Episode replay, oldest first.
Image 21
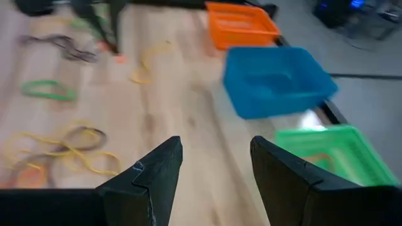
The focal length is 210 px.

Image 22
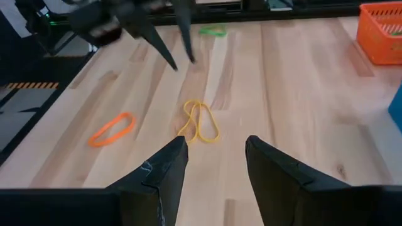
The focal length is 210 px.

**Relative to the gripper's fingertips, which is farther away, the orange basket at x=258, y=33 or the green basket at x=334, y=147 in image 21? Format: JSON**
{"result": "orange basket"}

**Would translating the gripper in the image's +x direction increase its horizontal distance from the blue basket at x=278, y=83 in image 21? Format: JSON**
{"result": false}

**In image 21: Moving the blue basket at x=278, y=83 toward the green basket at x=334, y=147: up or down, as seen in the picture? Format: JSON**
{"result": "down"}

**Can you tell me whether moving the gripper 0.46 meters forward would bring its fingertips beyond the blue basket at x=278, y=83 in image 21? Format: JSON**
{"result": true}

